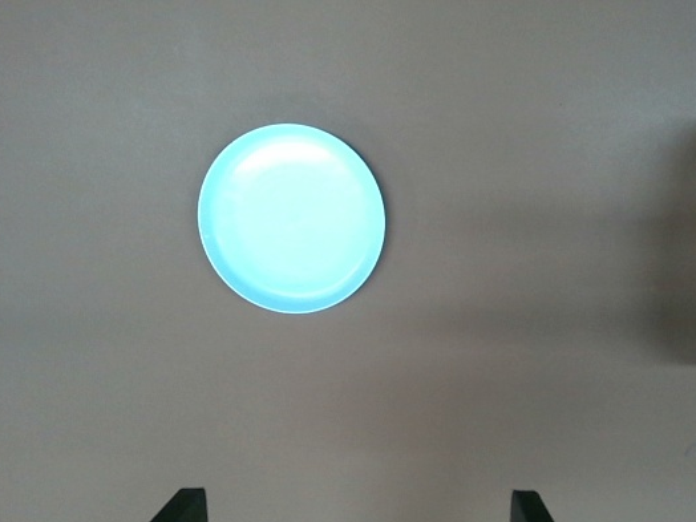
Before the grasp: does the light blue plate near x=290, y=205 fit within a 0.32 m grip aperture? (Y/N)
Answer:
Y
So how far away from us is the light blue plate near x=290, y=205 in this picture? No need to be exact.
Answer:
Its depth is about 51 cm.
